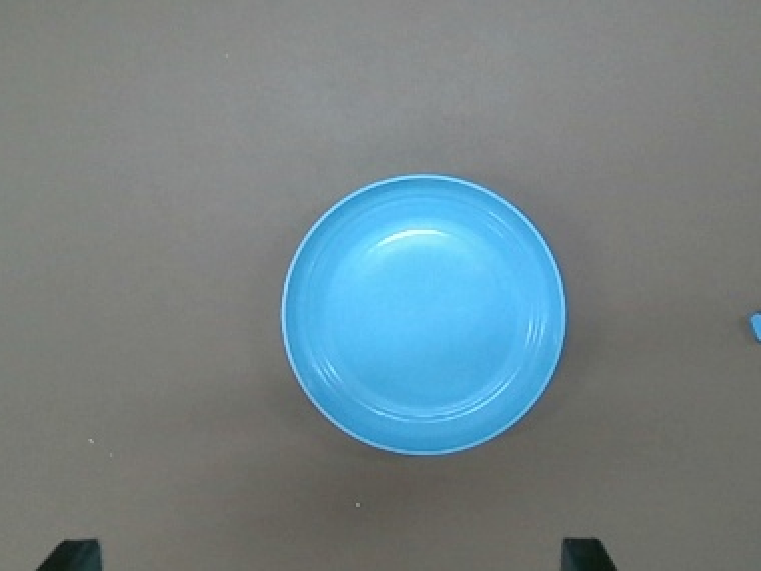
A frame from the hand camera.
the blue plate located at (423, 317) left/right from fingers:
4 centimetres right
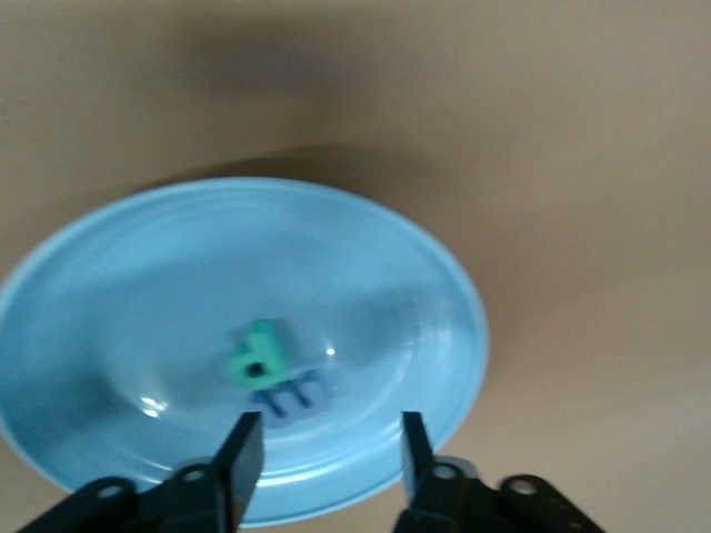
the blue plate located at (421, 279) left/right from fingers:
4 centimetres right
